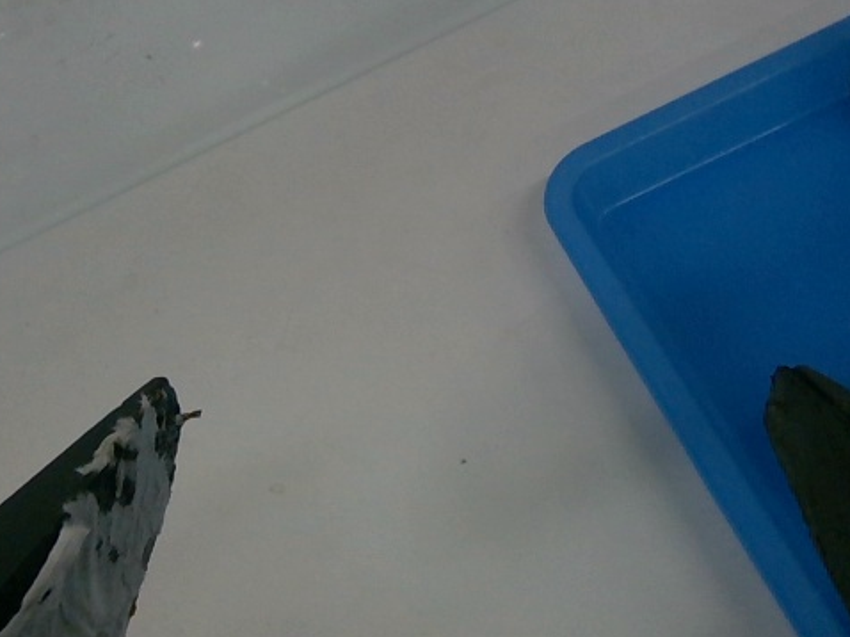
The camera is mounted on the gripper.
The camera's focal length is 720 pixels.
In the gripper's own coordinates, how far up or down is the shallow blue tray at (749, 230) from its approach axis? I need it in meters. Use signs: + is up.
-0.097
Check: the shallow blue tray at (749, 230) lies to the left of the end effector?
No.
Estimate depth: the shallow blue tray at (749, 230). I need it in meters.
0.334
